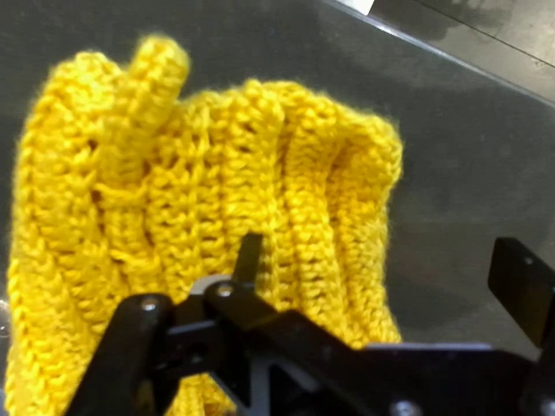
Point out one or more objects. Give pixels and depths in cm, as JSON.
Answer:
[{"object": "table", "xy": [463, 190], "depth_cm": 18.4}]

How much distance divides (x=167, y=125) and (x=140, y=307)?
0.060 metres

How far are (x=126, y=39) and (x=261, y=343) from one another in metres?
0.142

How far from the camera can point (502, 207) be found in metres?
0.185

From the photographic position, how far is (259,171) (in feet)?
0.493

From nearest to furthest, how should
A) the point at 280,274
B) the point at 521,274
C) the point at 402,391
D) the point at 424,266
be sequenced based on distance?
the point at 402,391 → the point at 521,274 → the point at 280,274 → the point at 424,266

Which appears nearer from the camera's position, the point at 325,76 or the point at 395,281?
the point at 325,76

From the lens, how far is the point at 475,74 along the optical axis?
167mm

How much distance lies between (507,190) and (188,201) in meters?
0.137

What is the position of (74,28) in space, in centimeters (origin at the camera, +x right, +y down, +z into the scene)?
(-8.2, -7.3, 17.7)

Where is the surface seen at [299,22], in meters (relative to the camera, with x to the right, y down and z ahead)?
(0.009, -0.073, 0.167)

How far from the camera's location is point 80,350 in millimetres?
162

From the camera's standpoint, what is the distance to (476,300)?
204 mm

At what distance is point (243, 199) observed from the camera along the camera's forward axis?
5.92 inches

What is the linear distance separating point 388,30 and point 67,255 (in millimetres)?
146

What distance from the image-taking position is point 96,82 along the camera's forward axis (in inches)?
5.63

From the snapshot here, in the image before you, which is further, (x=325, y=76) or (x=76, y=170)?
(x=325, y=76)

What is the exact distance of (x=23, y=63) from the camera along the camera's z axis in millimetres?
184
